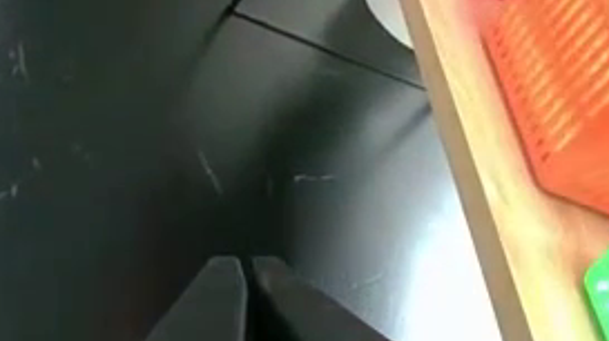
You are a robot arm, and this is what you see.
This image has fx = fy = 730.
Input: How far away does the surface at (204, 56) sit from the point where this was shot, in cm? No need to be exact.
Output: 46 cm
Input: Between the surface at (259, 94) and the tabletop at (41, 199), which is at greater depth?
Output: the surface at (259, 94)
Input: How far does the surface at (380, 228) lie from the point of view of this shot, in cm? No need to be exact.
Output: 46 cm
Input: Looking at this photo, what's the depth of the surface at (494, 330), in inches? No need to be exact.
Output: 18 in
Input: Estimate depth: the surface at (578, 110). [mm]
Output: 268 mm
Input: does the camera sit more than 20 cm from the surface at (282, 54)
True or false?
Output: true
